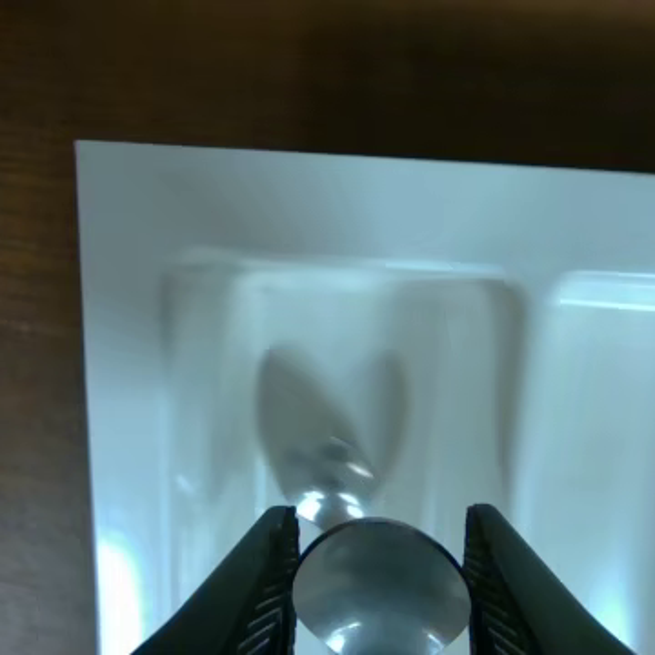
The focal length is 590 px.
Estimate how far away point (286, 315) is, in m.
0.171
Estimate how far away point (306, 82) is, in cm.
15.9
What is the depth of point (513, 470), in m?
0.176
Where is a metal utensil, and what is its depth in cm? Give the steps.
Position in the image: (379, 584)
Edges: (293, 586), (466, 586)
Apparent span = 466 − 293 = 173 px
Physical span ≈ 2.5 cm
Distance = focal length × physical span / apparent span = 590 × 2.5 / 173 = 8.5 cm
